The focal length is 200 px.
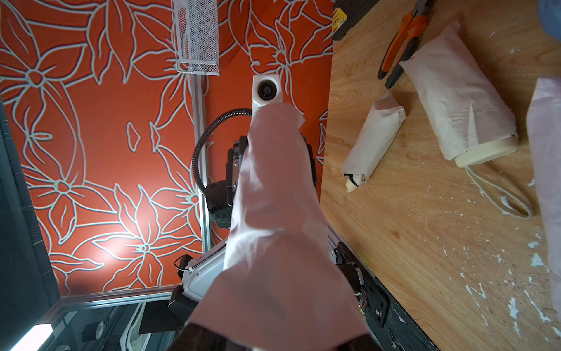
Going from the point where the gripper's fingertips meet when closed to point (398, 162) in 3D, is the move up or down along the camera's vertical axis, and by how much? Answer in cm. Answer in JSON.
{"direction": "up", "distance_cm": 6.7}

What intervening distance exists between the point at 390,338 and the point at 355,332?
1.577ft

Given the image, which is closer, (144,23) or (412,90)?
(412,90)

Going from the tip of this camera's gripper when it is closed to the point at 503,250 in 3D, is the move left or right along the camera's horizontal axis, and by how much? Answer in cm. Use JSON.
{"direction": "right", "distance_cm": 26.8}

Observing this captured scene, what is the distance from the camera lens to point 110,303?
27.58 inches

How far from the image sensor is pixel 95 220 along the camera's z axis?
25.46 inches

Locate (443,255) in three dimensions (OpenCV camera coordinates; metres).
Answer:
(0.257, 0.120, 0.298)

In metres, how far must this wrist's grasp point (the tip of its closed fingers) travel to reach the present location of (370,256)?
0.449

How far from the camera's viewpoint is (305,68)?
675 mm

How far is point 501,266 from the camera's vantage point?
0.764 feet

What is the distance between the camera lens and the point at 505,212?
0.228 meters

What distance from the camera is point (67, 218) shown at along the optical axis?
629mm

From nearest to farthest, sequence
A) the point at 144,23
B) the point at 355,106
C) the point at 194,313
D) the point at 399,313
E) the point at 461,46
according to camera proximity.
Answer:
the point at 194,313 < the point at 461,46 < the point at 399,313 < the point at 355,106 < the point at 144,23

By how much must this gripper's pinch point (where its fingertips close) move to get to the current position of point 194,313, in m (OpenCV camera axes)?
(-0.029, -0.004, -0.027)

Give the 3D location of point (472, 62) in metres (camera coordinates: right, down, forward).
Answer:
(0.244, -0.125, 0.242)

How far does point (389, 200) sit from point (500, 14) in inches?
11.30

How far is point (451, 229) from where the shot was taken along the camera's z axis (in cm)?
28.6

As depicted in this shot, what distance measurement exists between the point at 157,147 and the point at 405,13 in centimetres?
70.5

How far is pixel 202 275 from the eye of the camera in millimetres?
363

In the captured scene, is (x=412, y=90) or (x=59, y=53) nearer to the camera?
(x=412, y=90)

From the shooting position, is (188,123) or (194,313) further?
(188,123)

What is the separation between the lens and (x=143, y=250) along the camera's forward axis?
70.0 cm

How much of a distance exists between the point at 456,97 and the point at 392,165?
17.1 centimetres

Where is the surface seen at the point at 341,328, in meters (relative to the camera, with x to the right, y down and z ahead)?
(0.022, 0.049, 0.065)

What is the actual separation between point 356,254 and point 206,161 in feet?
1.703

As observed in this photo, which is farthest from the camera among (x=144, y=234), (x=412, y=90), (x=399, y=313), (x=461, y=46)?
(x=144, y=234)

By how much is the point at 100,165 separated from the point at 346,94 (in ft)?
2.536
